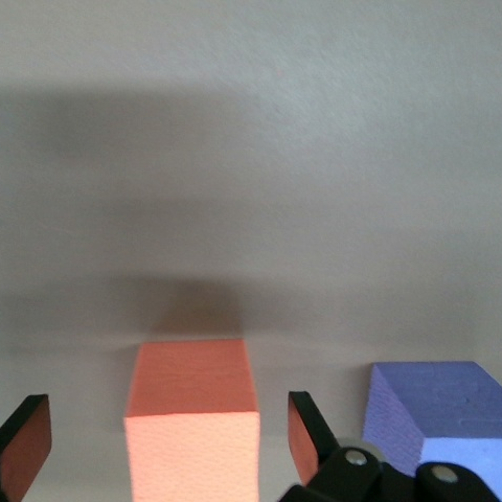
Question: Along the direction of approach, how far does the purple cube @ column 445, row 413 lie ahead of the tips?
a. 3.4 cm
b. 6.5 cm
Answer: a

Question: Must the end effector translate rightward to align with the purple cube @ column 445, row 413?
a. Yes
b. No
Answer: a

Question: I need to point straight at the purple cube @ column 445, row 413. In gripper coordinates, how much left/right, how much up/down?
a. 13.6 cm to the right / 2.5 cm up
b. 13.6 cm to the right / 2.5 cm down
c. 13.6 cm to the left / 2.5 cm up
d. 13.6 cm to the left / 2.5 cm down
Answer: b

